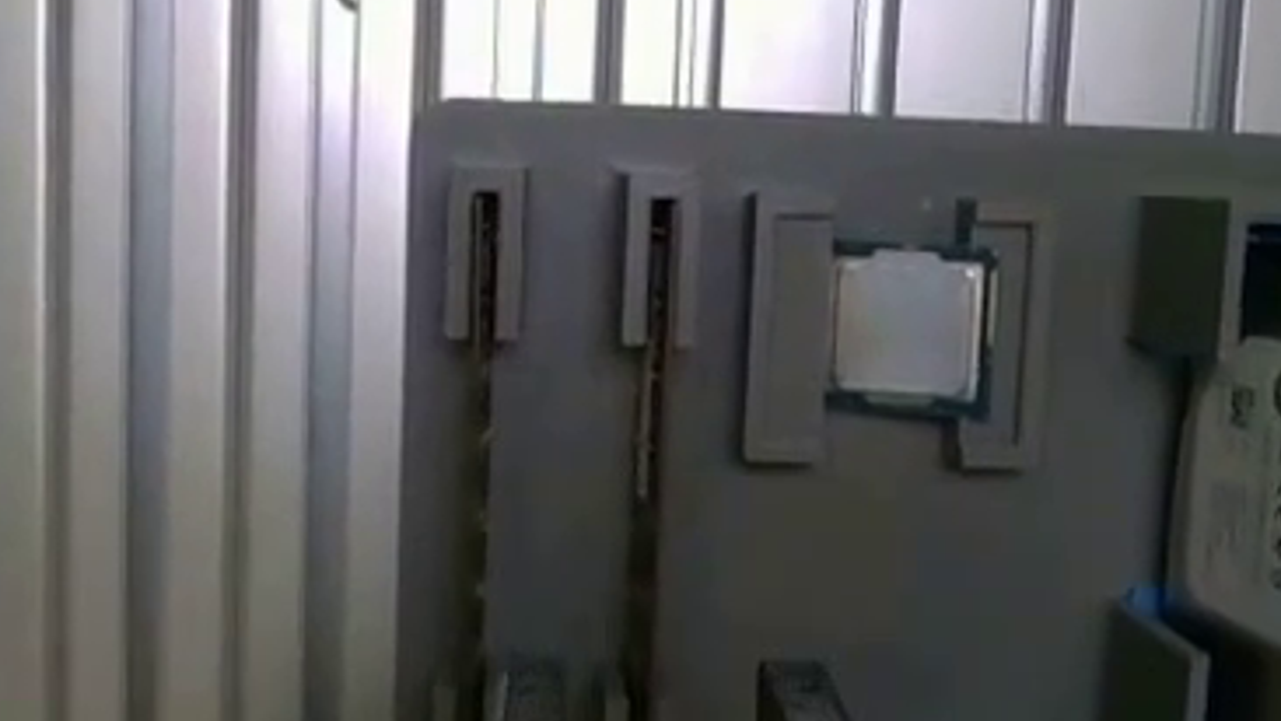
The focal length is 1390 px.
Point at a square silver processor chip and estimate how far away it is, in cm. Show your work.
Location: (904, 306)
Edge pixels: (836, 320), (986, 335)
Apparent span = √((986 − 836)² + (335 − 320)²) = 151 px
Physical span ≈ 3.2 cm
Depth = focal length × physical span ÷ apparent span = 1390 × 3.2 ÷ 151 = 29.5 cm
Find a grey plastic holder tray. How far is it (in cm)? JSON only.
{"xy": [946, 561], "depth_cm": 30.9}
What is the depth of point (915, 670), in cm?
31.2
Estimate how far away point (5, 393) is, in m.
0.306
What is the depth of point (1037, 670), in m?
0.313
